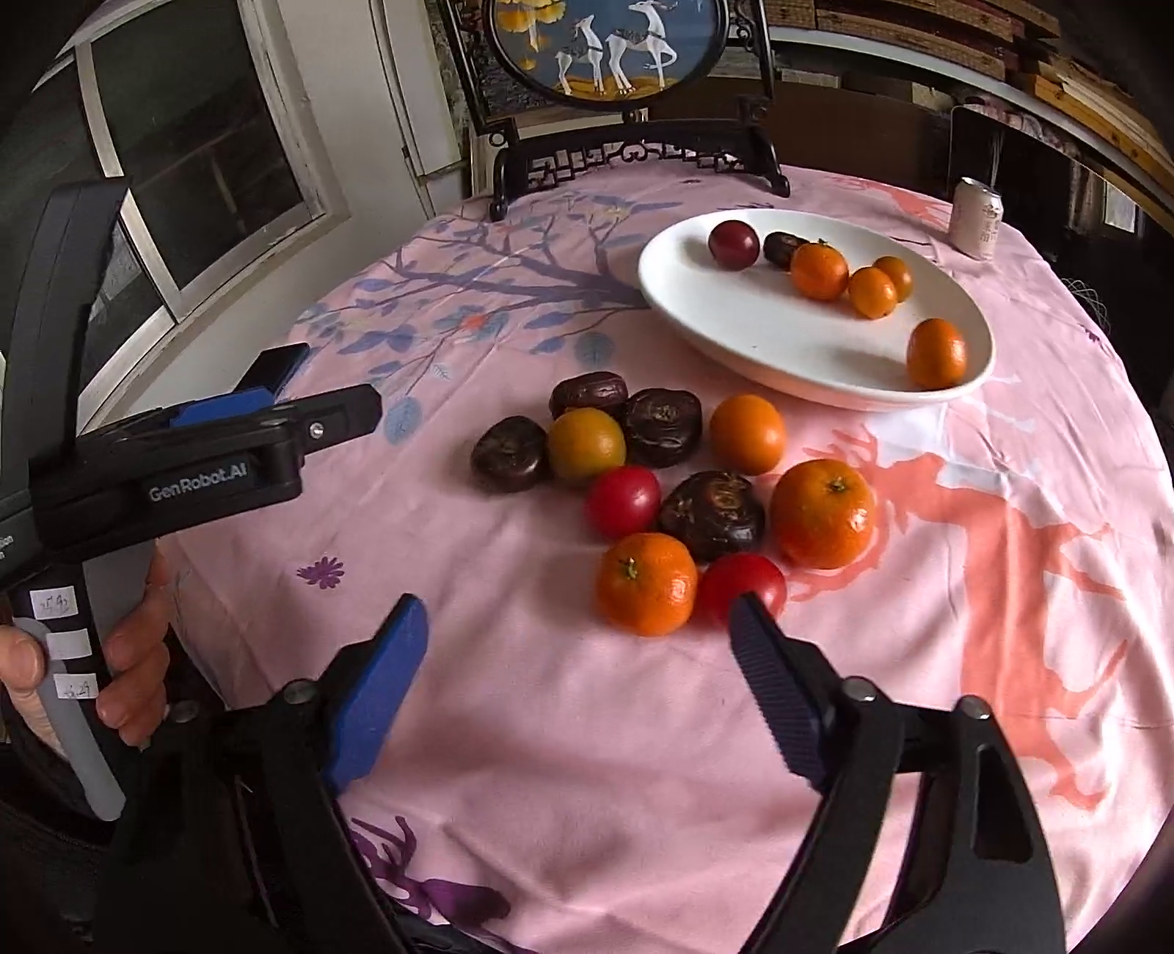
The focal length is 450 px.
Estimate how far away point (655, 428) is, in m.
0.207
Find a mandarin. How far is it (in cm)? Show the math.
Location: (646, 584)
Endpoints: (633, 634), (662, 533)
Apparent size = sqrt((662 - 633)^2 + (634 - 533)^2) = 105 px
Physical size ≈ 3.7 cm
Depth = focal length * physical size / apparent size = 450 * 3.7 / 105 = 15.9 cm
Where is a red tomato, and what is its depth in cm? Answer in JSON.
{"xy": [742, 580], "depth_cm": 14.7}
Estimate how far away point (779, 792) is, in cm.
11.5
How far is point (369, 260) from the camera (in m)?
1.196
